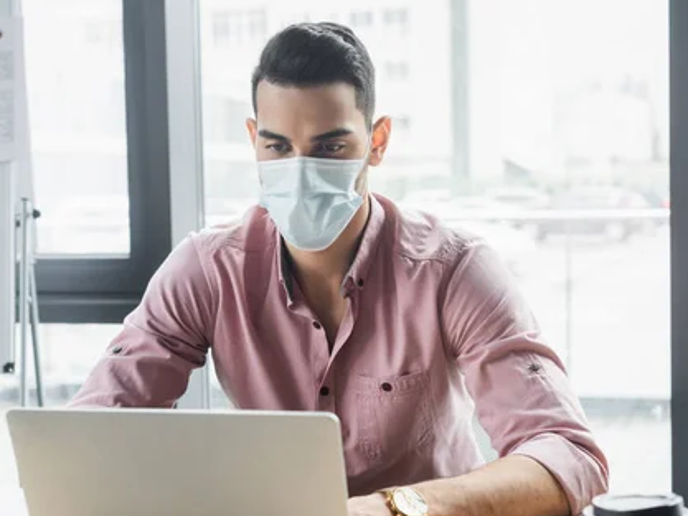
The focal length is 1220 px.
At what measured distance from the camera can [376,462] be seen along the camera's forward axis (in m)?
1.85

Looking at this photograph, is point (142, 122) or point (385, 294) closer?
point (385, 294)

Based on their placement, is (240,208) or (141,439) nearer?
(141,439)

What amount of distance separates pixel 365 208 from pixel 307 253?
0.12 m

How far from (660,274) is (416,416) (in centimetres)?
87

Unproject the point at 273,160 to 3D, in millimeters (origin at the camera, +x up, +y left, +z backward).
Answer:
(152, 111, -1895)

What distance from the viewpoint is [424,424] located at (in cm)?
186

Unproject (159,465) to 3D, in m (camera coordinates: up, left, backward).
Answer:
(-0.19, 0.17, -1.13)

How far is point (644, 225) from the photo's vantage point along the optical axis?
2.51m

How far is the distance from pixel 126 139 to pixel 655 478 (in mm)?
1362

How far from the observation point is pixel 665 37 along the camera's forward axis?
8.11 ft

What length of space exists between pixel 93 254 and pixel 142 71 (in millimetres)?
434

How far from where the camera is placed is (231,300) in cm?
193

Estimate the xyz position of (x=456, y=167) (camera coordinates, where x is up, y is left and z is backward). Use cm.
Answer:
(19, -24, -262)

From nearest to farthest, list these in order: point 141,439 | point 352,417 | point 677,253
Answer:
point 141,439 < point 352,417 < point 677,253

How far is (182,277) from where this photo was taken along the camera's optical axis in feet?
6.38

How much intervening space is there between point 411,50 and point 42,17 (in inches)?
34.5

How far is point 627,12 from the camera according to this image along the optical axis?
2.51m

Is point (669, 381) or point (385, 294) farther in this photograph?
point (669, 381)

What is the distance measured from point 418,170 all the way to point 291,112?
0.83 meters

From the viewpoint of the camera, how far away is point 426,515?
1383 mm

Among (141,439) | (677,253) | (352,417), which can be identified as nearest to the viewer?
(141,439)

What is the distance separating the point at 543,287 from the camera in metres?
2.64
